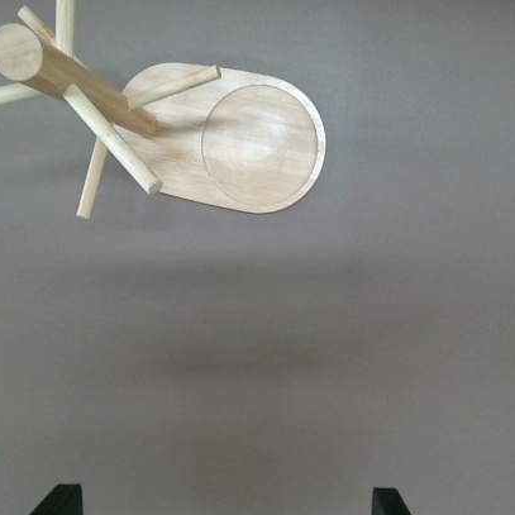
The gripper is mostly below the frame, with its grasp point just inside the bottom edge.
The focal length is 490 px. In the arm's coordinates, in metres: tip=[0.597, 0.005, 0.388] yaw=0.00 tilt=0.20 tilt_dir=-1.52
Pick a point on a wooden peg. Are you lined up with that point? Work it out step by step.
Wooden peg: pixel (75, 98)
Where the gripper would land: (246, 266)
Offset right in the image ≈ -0.085 m
Offset up in the image ≈ 0.143 m
Image right, in the arm's axes = (cos(yaw), sin(yaw)) = (cos(0.00), sin(0.00)) = (1.000, 0.000)
Image up, in the arm's axes = (-sin(yaw), cos(yaw)) = (0.000, 1.000)
Move = offset right × image right + offset up × image up = -0.085 × (1.000, 0.000) + 0.143 × (0.000, 1.000) = (-0.085, 0.143) m
New position = tip + move = (0.597, 0.005) + (-0.085, 0.143) = (0.512, 0.148) m
Distance to move = √((-0.085)² + 0.143²) = 0.166 m
Lined up (within 0.02 m)? 0.166 ≥ 0.02, so no
